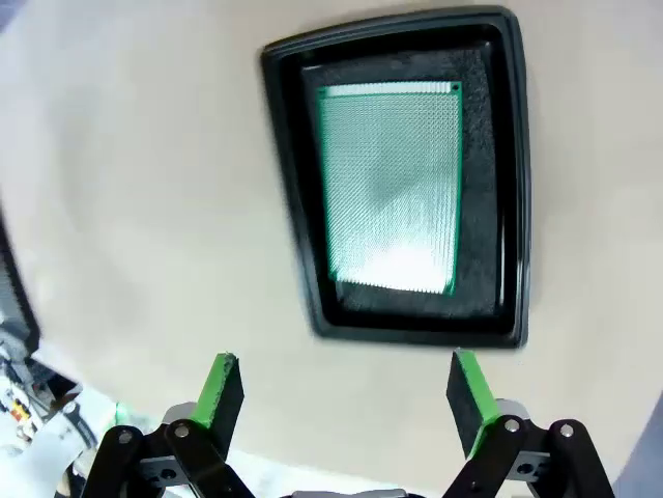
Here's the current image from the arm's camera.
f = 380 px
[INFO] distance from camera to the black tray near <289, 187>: 8.6 in
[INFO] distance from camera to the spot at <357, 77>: 7.6 in
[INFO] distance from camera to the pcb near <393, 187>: 8.3 in
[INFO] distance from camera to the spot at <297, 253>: 9.2 in
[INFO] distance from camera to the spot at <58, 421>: 25.5 in
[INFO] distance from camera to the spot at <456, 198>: 7.9 in
